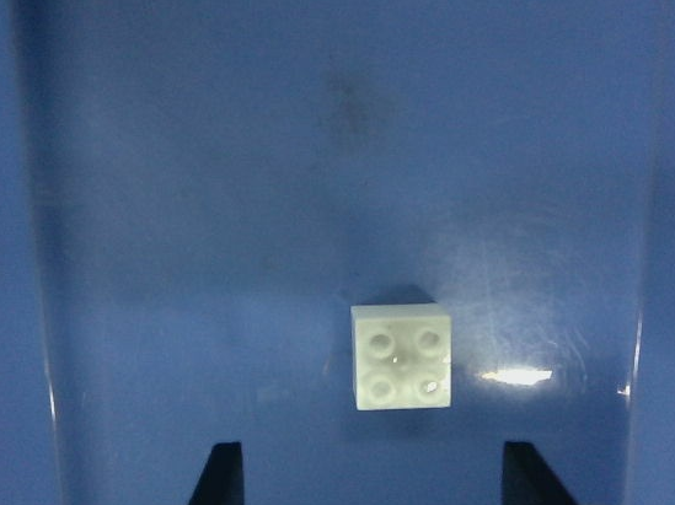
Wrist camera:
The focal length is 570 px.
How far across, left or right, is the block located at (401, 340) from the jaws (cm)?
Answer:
1.0cm right.
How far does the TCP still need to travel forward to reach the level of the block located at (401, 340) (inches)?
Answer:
1.2in.
